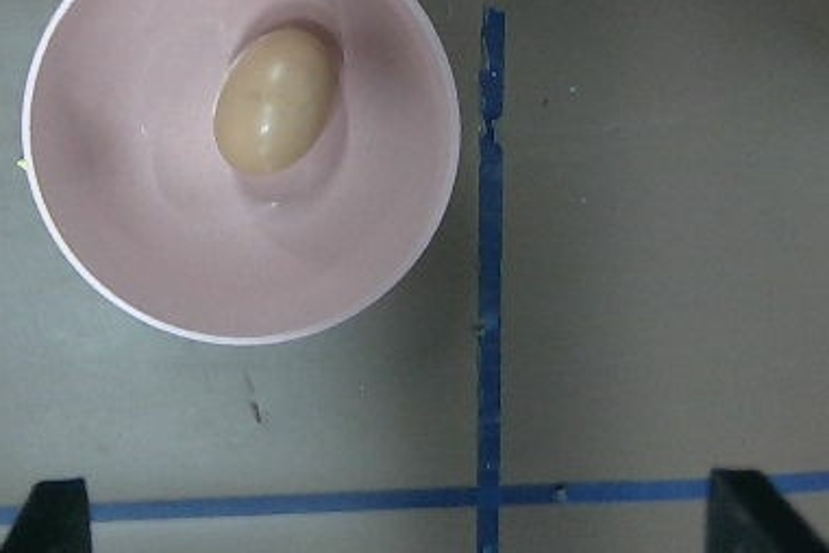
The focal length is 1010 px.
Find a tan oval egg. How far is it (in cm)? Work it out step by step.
Position in the image: (275, 103)
Edges: (241, 171), (310, 33)
Size in pixels = sqrt((310 - 241)^2 + (171 - 33)^2) = 154 px
Physical size: about 5.8 cm
Depth = focal length * physical size / size in pixels = 1010 * 5.8 / 154 = 38.0 cm
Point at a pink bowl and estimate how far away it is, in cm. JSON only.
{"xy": [207, 251], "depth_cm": 39.2}
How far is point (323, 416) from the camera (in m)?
0.444
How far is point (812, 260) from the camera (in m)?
0.434
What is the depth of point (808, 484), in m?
0.457
